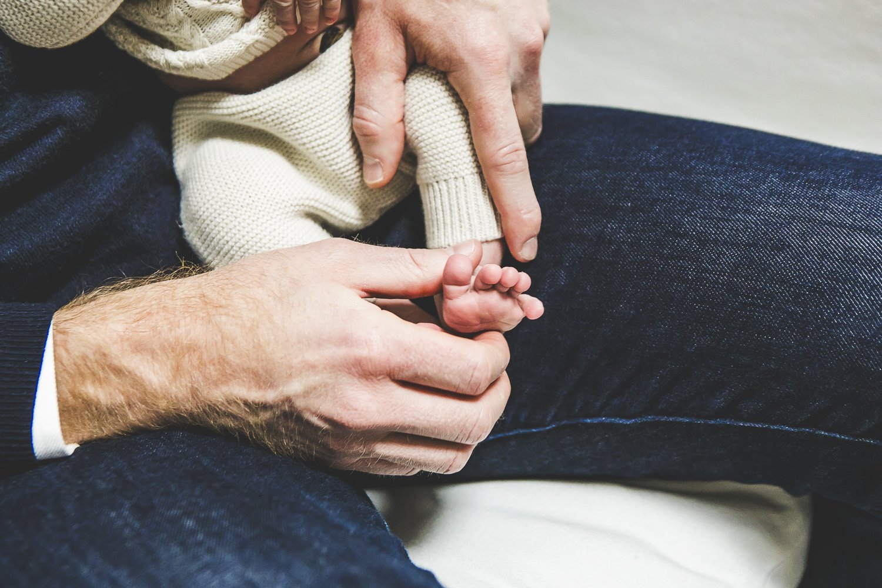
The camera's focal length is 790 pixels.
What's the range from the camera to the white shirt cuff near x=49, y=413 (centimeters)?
36.9 cm
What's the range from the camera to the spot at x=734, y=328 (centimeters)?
42.2 cm
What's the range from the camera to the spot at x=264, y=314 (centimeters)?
38.6 cm
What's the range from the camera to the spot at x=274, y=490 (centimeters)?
36.0 cm
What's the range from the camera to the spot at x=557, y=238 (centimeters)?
45.6 cm
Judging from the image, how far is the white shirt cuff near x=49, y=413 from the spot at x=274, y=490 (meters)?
0.113 m
